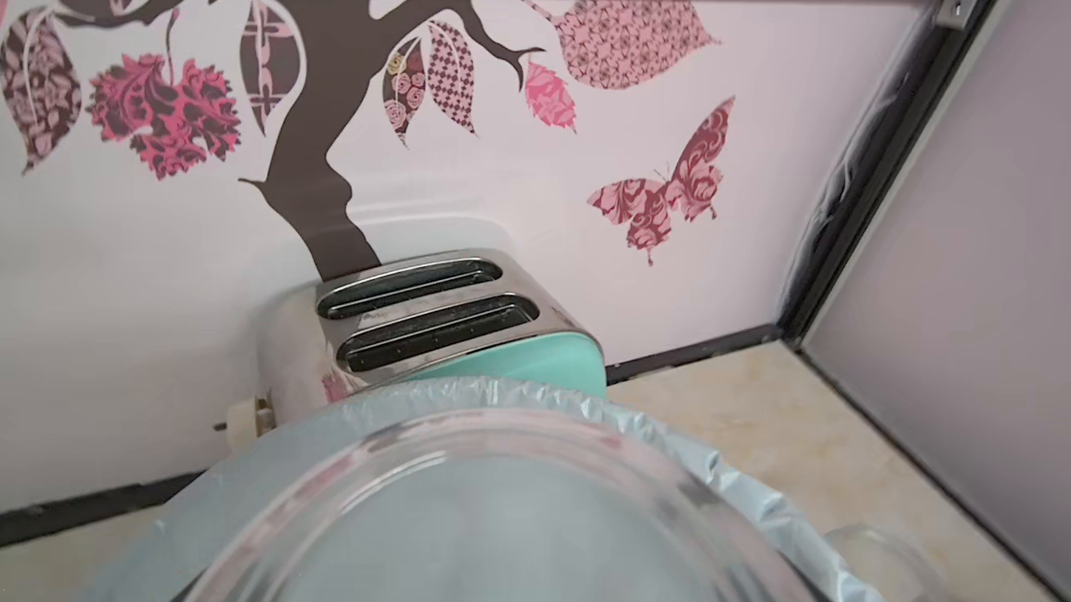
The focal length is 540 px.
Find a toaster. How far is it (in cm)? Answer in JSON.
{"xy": [453, 313], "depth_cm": 41.2}
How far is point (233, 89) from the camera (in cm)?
36.5
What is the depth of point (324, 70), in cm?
38.2
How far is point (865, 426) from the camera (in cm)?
61.7
